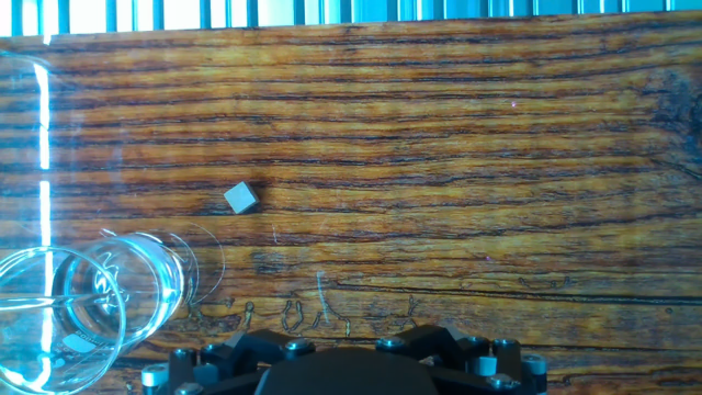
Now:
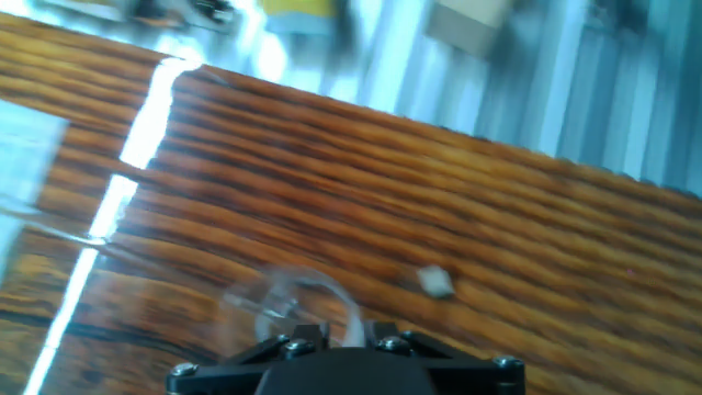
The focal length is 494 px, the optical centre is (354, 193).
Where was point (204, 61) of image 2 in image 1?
out of view
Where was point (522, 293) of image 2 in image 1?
[338, 179]
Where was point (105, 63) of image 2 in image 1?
out of view
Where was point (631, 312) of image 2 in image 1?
[448, 162]
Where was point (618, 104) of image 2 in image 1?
out of view
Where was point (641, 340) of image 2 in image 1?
[464, 187]
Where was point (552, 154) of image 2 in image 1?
[330, 22]
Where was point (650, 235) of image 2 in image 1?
[450, 77]
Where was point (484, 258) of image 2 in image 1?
[290, 157]
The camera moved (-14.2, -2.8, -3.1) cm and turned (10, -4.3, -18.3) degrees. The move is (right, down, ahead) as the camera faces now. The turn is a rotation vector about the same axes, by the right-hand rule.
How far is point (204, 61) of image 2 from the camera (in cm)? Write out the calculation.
In image 1: out of view, so can't triangulate
Depth: about 50.5 cm
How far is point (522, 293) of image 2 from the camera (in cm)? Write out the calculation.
In image 1: (338, 179)
Lens distortion: small
Corrected for the turn = (338, 179) rotated by (-10, 4.3, 18.3) degrees = (366, 266)
Parallax in x = 366 - 522 = -156 px
Pixels from centre = 366 - 354 = 12 px
Depth = (focal length * move right - pixels from centre * move ahead) / parallax = (494 * (-14.2) - 12 * (-3.1)) / (-156) = (-7014.8 - (-37.2)) / (-156) = -6977.6 / (-156) = 44.7 cm
